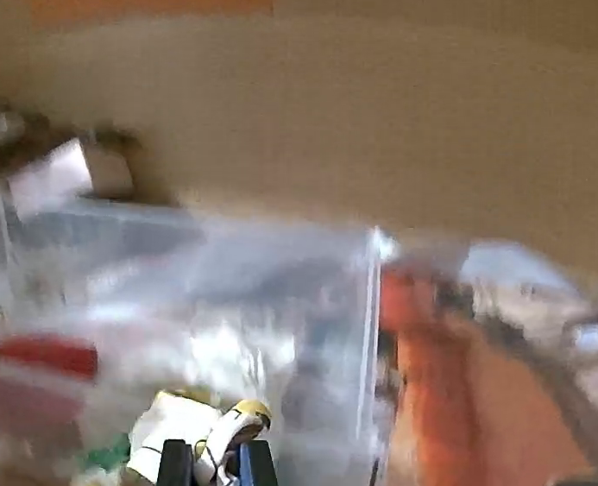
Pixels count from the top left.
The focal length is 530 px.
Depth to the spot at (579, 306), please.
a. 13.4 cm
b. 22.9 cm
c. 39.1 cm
c

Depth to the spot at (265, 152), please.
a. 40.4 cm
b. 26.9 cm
a

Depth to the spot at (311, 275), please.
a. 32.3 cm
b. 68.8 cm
a

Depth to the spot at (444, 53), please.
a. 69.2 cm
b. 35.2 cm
b

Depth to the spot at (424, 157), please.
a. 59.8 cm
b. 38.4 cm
b

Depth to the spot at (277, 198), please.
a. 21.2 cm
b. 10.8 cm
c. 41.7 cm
c

